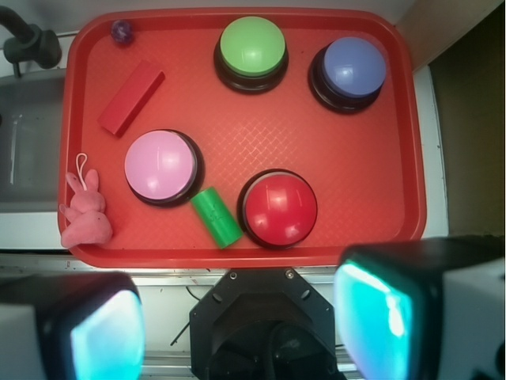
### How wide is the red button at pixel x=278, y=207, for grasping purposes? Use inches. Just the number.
3.0

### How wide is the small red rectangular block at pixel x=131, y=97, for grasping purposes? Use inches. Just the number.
1.3

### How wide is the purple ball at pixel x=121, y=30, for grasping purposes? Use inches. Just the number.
0.9

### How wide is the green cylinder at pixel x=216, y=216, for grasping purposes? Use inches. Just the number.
1.1

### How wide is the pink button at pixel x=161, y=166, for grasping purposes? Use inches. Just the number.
2.9

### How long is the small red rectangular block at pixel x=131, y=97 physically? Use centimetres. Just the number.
9.4

